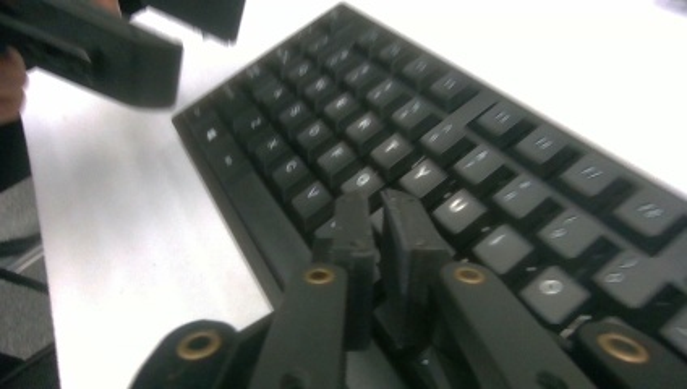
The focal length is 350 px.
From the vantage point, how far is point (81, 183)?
0.214 metres

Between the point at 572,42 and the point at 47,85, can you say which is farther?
the point at 47,85

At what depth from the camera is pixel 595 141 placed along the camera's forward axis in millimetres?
150

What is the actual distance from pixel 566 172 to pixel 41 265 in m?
1.352

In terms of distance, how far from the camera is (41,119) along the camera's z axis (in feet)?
0.861

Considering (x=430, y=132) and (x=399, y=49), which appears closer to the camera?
(x=430, y=132)

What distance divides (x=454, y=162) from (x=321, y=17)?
136 mm

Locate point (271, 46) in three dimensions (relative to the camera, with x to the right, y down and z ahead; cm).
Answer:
(-5.0, -10.5, 24.8)

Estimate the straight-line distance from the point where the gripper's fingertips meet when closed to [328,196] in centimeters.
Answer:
3.4

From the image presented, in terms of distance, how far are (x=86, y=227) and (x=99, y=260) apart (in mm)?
27

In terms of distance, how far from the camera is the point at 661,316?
9.4 cm

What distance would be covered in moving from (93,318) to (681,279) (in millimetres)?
224

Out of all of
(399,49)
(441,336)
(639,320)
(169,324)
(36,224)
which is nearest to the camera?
(441,336)

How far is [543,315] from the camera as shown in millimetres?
101

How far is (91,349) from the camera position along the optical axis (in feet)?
0.503

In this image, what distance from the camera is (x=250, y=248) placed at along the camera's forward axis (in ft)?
0.475

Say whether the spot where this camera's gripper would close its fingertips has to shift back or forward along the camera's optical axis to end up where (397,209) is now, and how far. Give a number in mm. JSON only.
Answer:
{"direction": "back", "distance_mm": 24}

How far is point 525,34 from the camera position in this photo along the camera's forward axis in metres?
0.194

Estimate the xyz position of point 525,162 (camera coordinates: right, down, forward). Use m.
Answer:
(0.068, -0.012, 0.130)

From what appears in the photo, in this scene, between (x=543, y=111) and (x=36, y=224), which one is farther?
(x=36, y=224)

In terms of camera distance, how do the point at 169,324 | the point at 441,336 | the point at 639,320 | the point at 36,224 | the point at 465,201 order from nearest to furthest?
the point at 441,336 → the point at 639,320 → the point at 465,201 → the point at 169,324 → the point at 36,224

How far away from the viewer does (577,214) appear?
0.372 feet

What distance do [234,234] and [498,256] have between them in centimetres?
10.4

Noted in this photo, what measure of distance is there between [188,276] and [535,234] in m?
0.144

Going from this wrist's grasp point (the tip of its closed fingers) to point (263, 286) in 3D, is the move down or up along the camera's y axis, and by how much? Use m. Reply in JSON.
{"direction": "down", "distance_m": 0.029}

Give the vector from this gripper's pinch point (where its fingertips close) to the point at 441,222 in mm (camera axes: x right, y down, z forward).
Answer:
(26, 3, 11)

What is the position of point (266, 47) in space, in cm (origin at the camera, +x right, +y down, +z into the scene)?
(-5.4, -10.4, 24.8)
